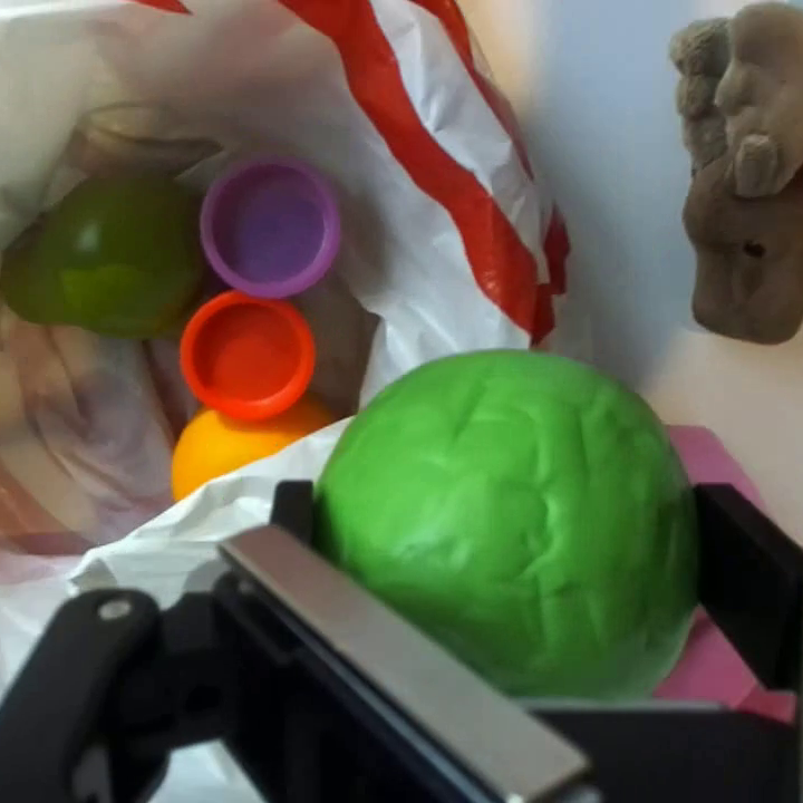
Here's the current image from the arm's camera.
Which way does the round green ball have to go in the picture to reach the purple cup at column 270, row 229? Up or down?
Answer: Up.
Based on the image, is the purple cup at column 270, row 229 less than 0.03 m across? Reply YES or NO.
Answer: NO.
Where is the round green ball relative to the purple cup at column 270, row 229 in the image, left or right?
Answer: Right.
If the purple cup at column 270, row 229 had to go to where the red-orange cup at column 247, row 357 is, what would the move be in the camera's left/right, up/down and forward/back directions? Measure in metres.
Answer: 0.011 m left, 0.045 m down, 0.020 m forward.
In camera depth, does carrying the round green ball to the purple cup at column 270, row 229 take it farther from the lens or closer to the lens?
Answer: Farther.
